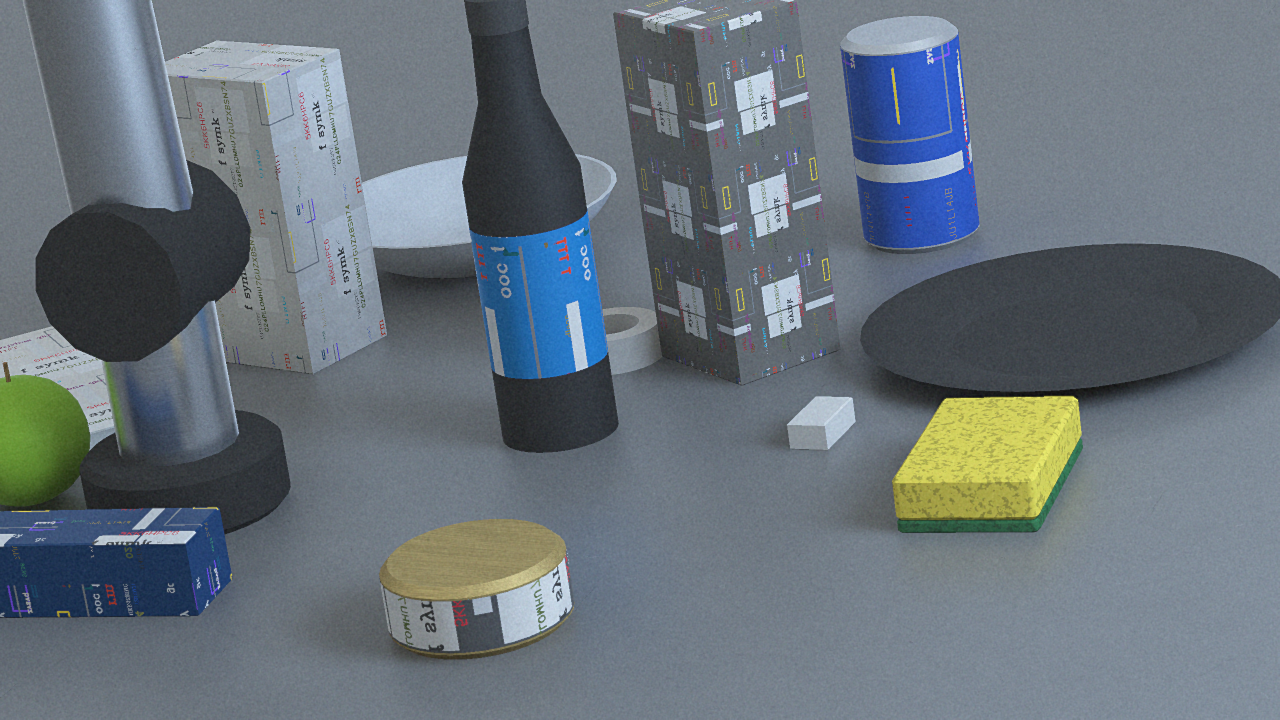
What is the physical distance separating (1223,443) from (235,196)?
0.499 metres

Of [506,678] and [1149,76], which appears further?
[1149,76]

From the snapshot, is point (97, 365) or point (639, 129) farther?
point (97, 365)

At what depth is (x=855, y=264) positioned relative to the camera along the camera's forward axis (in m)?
2.125

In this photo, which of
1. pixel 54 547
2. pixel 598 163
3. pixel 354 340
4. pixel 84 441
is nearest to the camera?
pixel 54 547

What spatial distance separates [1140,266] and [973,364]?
14.1 cm

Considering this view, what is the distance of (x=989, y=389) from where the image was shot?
1.868m

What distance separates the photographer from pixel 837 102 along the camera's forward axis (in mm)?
2440

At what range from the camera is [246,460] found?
6.108 ft

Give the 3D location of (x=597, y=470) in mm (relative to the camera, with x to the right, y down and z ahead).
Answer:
(-21, 55, 1877)

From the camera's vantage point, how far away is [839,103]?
7.997ft

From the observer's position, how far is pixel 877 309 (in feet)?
6.574

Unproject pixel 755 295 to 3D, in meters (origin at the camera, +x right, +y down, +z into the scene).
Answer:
(0.060, -0.033, 1.955)

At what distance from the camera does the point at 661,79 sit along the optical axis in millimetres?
1939

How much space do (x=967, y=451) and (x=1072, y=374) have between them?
161 mm

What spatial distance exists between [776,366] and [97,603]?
394mm

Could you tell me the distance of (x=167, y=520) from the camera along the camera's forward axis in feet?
5.857
